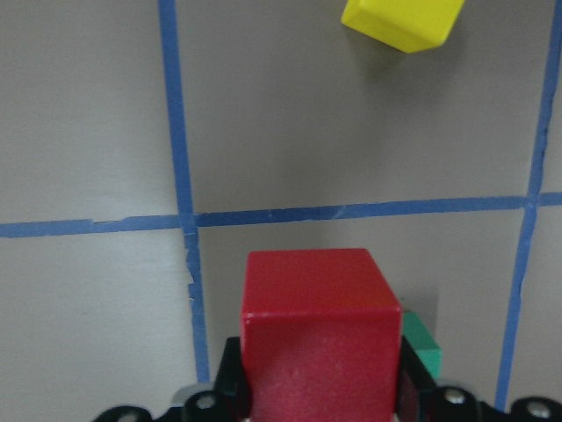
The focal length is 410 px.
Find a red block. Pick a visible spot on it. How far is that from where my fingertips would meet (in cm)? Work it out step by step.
Where the fingertips would meet: at (314, 358), depth ≈ 16.0 cm
Red block: at (322, 312), depth ≈ 12.4 cm
Forward = object depth - fingertip depth = 12.4 - 16.0 = -3.6 cm
Right of the fingertips ≈ 0.0 cm
Down from the fingertips ≈ -2.7 cm
Distance = √(forward² + right² + down²) = √((-3.6)² + 0.0² + (-2.7)²) = 4.5 cm
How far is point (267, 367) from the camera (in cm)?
12.8
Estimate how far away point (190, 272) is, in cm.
28.7
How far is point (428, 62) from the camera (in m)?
0.258
